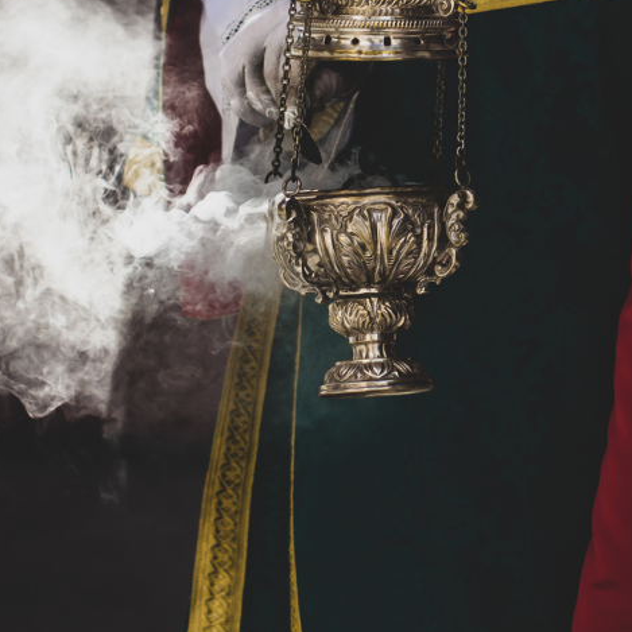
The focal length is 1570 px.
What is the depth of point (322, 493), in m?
1.241
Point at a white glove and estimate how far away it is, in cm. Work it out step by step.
Position in the image: (266, 68)
Opposite edges: (218, 51), (340, 95)
Size in the image = sqrt((340 - 218)^2 + (95 - 51)^2) = 130 px
True size ≈ 9.3 cm
Distance = focal length * true size / size in the image = 1570 * 9.3 / 130 = 112.3 cm
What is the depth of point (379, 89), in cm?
123.6
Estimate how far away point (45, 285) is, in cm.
148.3
